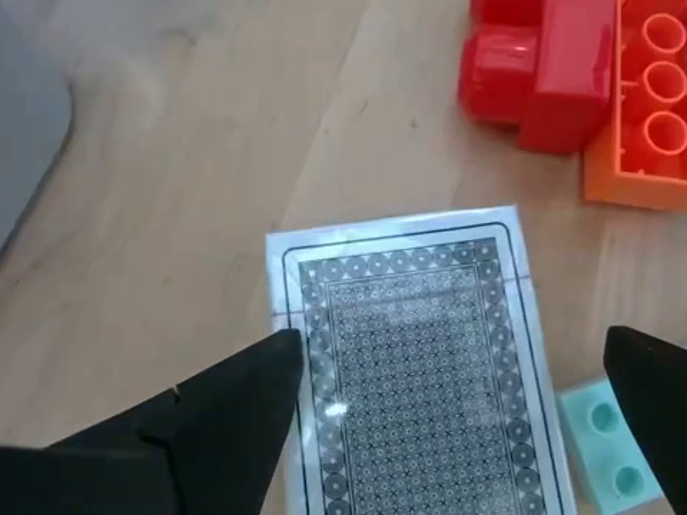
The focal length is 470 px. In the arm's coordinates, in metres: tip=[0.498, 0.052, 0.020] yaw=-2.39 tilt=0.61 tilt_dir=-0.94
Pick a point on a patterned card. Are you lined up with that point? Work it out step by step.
Patterned card: at (411, 356)
Where the gripper would land, going straight down: (450, 343)
Error right in the picture ≈ -0.009 m
Error up in the picture ≈ -0.004 m
Picture right, in the arm's axes = (cos(yaw), sin(yaw)) = (cos(-2.39), sin(-2.39)) = (-0.731, -0.683)
Picture up, in the arm's axes = (-sin(yaw), cos(yaw)) = (0.683, -0.731)
Move = error right × picture right + error up × picture up = -0.009 × (-0.731, -0.683) + (-0.004) × (0.683, -0.731) = (0.004, 0.009) m
Target = tip + move = (0.498, 0.052) + (0.004, 0.009) = (0.502, 0.061) m
Length of the move = √(0.004² + 0.009²) = 0.010 m
Lined up (within 0.02 m)? 0.010 < 0.02, so yes
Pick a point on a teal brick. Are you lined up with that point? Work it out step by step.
Teal brick: at (604, 428)
Where the gripper would land, going straight down: (450, 343)
Error right in the picture ≈ 0.037 m
Error up in the picture ≈ -0.020 m
Picture right, in the arm's axes = (cos(yaw), sin(yaw)) = (cos(-2.39), sin(-2.39)) = (-0.731, -0.683)
Picture up, in the arm's axes = (-sin(yaw), cos(yaw)) = (0.683, -0.731)
Move = error right × picture right + error up × picture up = 0.037 × (-0.731, -0.683) + (-0.020) × (0.683, -0.731) = (-0.041, -0.011) m
Target = tip + move = (0.498, 0.052) + (-0.041, -0.011) = (0.457, 0.041) m
Length of the move = √((-0.041)² + (-0.011)²) = 0.042 m
Lined up (within 0.02 m)? 0.042 ≥ 0.02, so no
